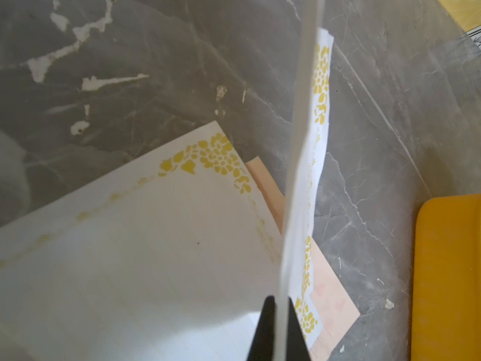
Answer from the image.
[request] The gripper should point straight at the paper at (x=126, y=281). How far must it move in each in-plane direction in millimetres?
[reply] Shift 64 millimeters to the left and 1 millimeter up.
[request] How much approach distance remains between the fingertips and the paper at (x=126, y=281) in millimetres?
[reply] 12 millimeters more.
